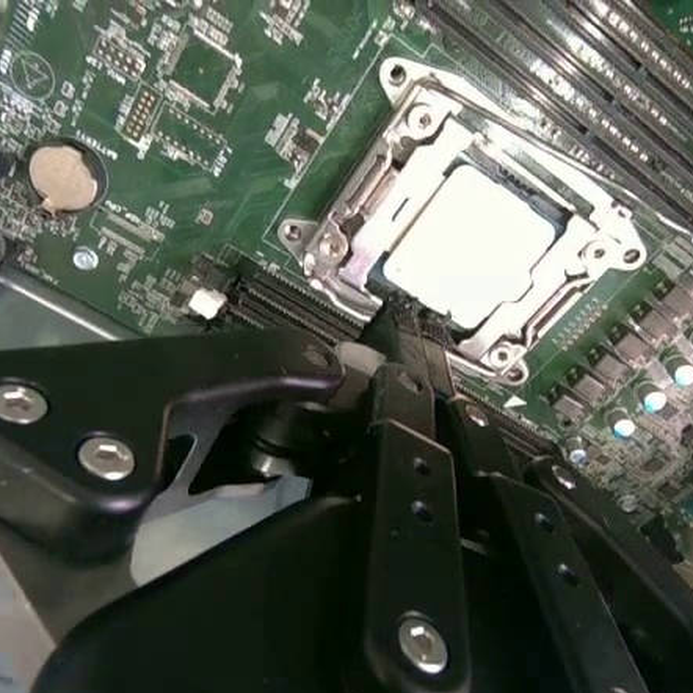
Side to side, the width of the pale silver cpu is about 4.3 cm.
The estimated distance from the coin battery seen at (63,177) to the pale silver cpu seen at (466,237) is 12.2 cm.
